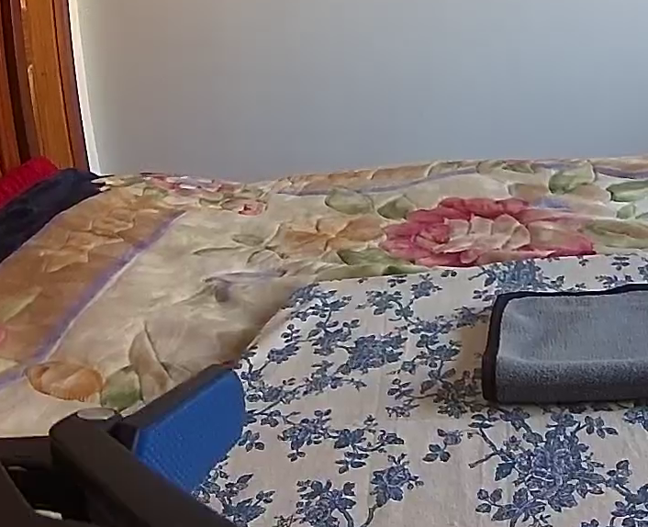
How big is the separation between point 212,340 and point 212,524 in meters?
0.588

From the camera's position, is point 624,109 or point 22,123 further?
point 624,109

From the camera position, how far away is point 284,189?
1.116 metres

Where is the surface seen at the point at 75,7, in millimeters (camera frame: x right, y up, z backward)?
(-798, 754, -1913)

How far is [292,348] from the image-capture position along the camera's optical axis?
57.3 centimetres

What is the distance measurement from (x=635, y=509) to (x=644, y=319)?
0.228 metres

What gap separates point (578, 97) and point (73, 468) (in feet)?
5.941

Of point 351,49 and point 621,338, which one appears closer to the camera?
point 621,338

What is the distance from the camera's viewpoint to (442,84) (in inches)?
69.68

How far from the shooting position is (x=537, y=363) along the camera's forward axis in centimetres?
43.7

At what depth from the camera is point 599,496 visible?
335 millimetres

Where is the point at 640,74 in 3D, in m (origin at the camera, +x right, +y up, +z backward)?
(0.827, 0.501, -1.625)

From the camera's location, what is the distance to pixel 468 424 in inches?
16.89

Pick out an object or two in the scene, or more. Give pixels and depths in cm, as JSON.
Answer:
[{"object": "blue-flowered white cloth", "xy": [426, 441], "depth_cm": 41.8}, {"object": "flowered blanket", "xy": [4, 275], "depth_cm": 73.8}]

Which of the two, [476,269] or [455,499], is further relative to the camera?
[476,269]

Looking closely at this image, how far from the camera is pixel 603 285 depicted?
61.1 centimetres

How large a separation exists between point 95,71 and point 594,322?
6.121ft

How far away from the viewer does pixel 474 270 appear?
0.683m
